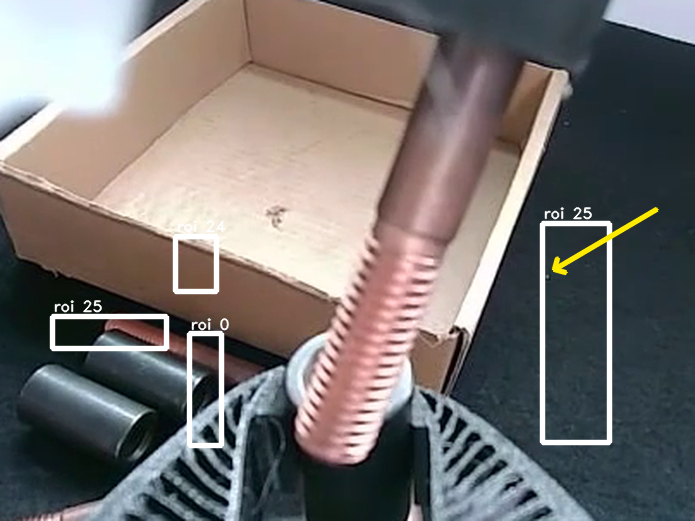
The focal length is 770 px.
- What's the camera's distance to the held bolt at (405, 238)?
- Around 9.4 cm.
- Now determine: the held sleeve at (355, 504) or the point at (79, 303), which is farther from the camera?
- The point at (79, 303).
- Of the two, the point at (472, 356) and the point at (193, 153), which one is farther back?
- The point at (193, 153).
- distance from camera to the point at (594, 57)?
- Around 41.0 cm.
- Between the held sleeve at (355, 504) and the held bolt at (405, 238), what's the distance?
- Around 5.2 cm.
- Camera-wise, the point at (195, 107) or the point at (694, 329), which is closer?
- The point at (694, 329).
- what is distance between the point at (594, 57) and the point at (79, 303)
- Around 29.1 cm.
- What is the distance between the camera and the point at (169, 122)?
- Around 33.0 cm.
